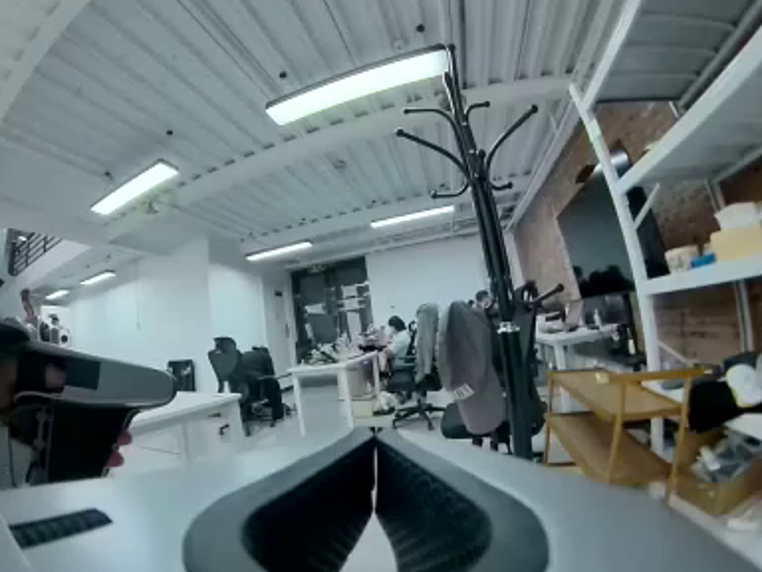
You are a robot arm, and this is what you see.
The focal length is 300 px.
Give me the width of the grey cloth at (465, 346), please. Round it.
=> 12 cm
The grey cloth at (465, 346) is how far from the camera? Round it.
=> 62 cm
